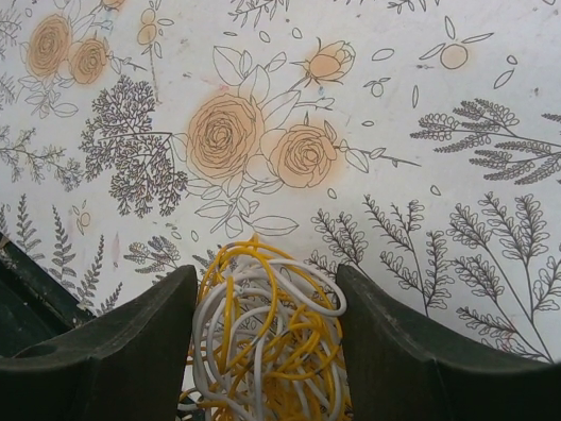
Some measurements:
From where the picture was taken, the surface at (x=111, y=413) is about 7.0 centimeters away.
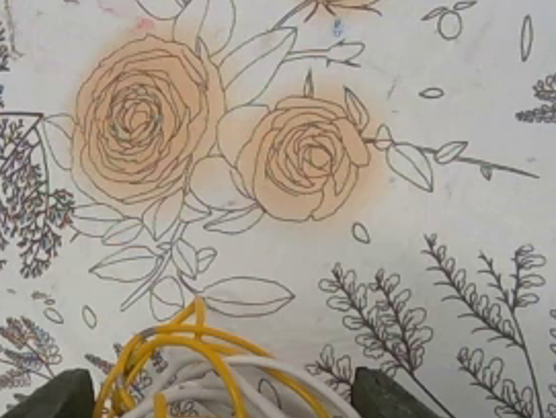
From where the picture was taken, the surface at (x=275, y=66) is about 17.3 centimeters away.
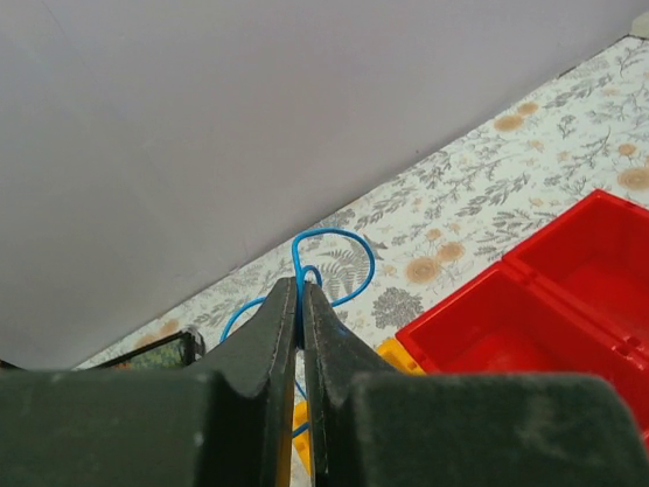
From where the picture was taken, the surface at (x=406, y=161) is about 69.2 centimeters away.
